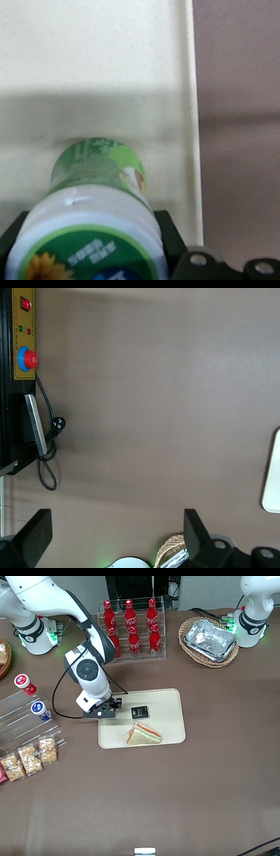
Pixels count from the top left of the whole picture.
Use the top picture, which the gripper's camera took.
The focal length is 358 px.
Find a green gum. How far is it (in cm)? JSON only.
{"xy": [88, 235], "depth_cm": 11.0}
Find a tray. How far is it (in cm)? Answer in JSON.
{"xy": [97, 18], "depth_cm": 18.5}
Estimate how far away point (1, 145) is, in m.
0.197
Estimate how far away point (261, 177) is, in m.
0.201
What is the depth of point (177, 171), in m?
0.198
